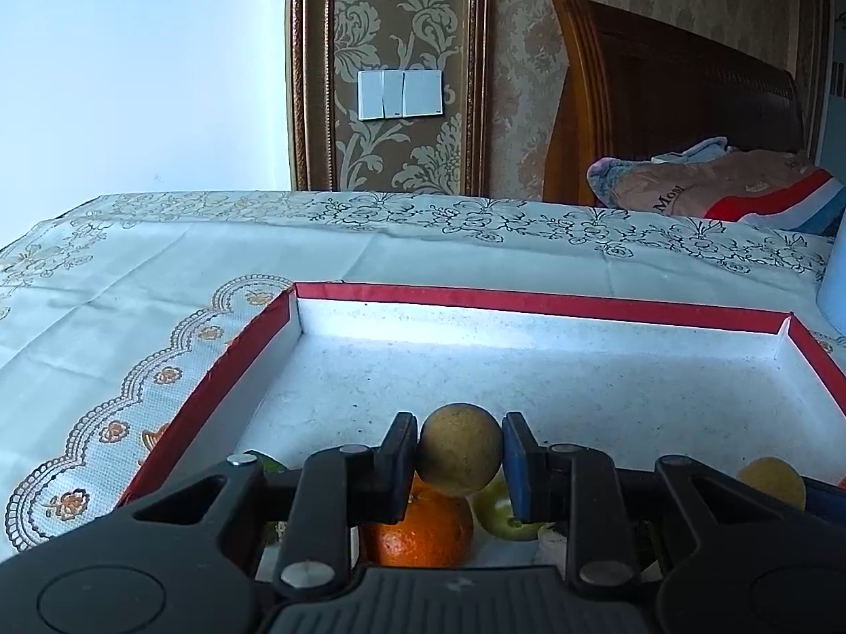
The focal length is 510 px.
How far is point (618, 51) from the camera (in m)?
1.115
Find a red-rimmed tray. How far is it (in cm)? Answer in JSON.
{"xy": [600, 305], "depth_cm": 28.9}
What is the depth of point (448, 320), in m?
0.293
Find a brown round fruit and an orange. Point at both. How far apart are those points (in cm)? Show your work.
Brown round fruit: pixel (459, 447), depth ≈ 13.3 cm
Orange: pixel (420, 531), depth ≈ 15.1 cm
Difference in the image plane ≈ 3.6 cm
Depth difference = 15.1 − 13.3 = 1.8 cm
Total distance = √(difference in the image plane² + depth difference²) = √(3.6² + 1.8²) = 4.0 cm
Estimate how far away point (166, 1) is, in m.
0.612
